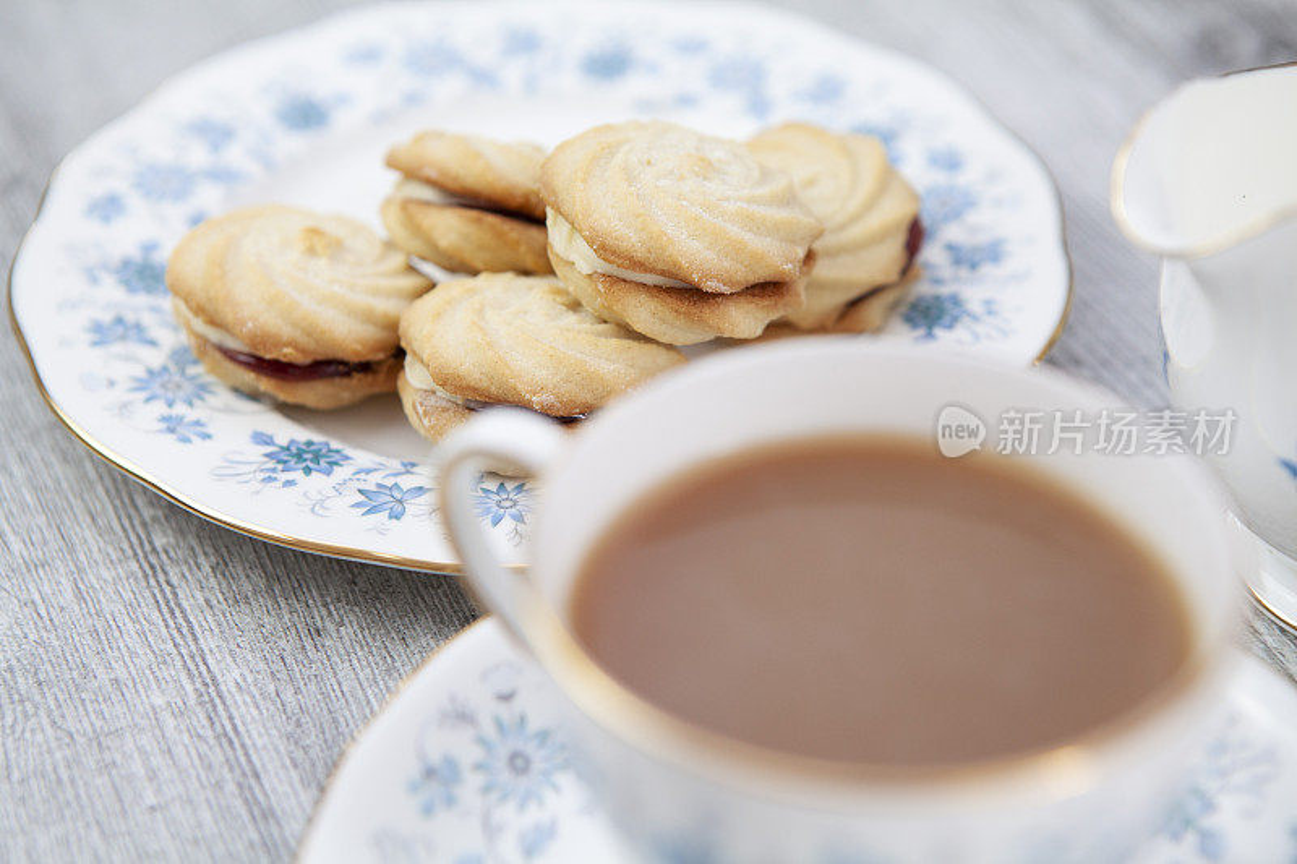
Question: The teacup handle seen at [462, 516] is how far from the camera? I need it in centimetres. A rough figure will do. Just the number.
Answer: 29

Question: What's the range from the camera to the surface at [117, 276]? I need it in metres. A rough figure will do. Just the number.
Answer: 0.47

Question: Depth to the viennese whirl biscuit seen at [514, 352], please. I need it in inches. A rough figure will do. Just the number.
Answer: 16

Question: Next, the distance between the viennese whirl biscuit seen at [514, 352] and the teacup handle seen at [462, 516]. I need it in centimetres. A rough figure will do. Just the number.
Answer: 12

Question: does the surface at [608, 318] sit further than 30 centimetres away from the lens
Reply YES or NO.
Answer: YES

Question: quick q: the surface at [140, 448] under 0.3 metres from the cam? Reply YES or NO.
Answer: NO

